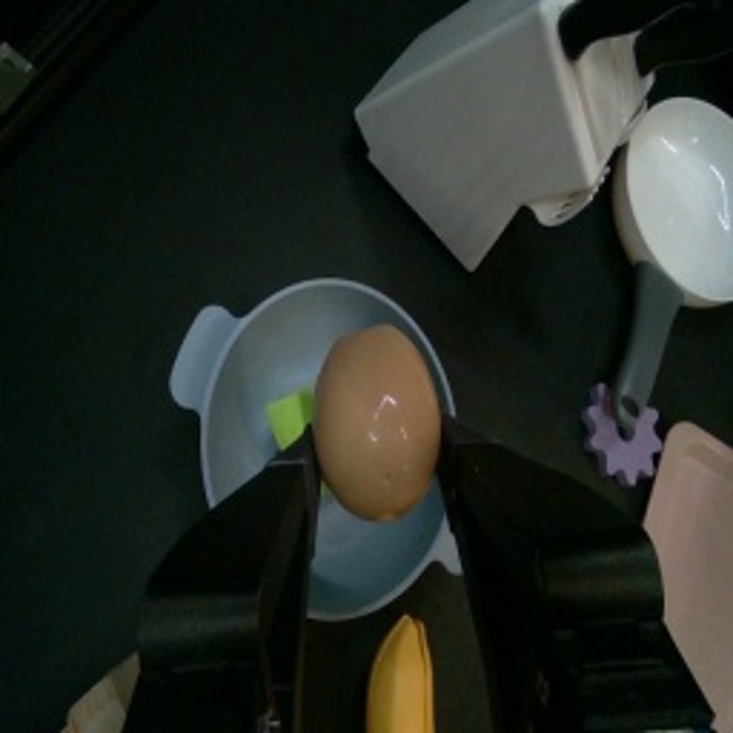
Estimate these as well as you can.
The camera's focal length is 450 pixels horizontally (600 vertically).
Order pixel [101, 594] and pixel [387, 456] by distance to the camera: which is closest? -> Pixel [387, 456] is closest.
How far back from the lens is pixel [61, 270]? -> Pixel [61, 270] sits about 241 mm away.
Which is the more distant of pixel [619, 290] and pixel [70, 207]? -> It's pixel [619, 290].
What's the spatial distance between pixel [118, 259] and pixel [178, 333]? -> Looks like 46 mm.
Is pixel [178, 333] out past 500 mm from the camera? (Y/N) -> N
